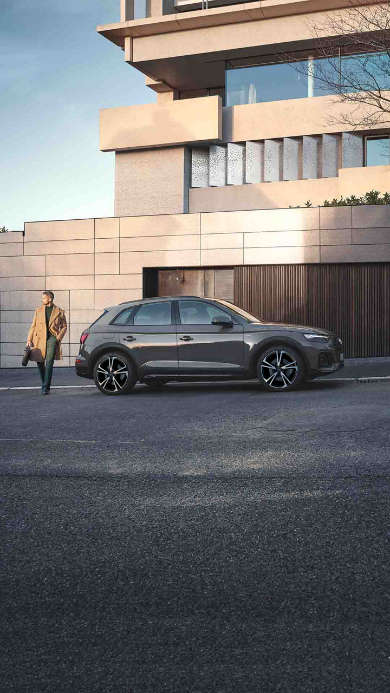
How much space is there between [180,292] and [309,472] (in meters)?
17.3

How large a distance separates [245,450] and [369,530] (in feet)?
9.19

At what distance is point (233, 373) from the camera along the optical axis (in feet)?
41.9

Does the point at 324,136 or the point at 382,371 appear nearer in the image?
the point at 382,371

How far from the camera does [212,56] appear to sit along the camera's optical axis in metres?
27.2

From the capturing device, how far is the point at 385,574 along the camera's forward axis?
3.79 m

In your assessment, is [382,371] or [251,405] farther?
[382,371]

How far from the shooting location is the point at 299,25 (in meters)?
25.7

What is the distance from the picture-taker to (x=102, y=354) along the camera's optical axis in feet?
43.3

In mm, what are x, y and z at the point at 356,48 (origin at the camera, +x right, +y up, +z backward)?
(5188, 9568, -24172)

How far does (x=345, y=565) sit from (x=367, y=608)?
55cm

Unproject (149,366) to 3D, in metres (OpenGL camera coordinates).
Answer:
(-0.78, -0.34, -13.03)

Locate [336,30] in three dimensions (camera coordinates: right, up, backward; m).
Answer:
(4.58, 10.23, -24.38)

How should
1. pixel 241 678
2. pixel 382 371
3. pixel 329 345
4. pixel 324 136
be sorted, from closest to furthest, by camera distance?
pixel 241 678 → pixel 329 345 → pixel 382 371 → pixel 324 136

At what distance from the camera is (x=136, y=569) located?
13.1ft

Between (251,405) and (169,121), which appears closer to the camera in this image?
(251,405)

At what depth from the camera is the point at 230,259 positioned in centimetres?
2220

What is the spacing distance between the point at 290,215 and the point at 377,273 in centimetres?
298

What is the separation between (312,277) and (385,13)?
7511 millimetres

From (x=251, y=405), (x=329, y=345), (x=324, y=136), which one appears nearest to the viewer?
(x=251, y=405)

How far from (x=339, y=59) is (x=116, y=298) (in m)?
10.4

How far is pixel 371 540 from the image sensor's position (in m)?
4.30

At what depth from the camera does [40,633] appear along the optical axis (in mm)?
3221
